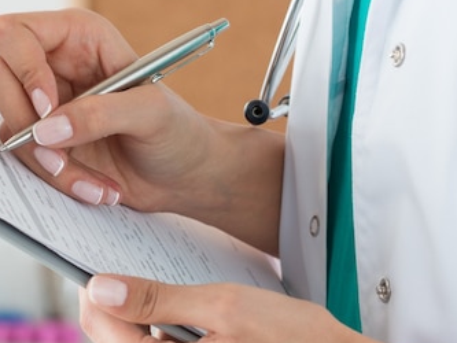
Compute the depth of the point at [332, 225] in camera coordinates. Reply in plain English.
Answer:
Its depth is about 106 centimeters.
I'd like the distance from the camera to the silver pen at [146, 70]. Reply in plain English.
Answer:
99 centimeters from the camera.
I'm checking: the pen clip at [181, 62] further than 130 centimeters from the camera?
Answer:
no
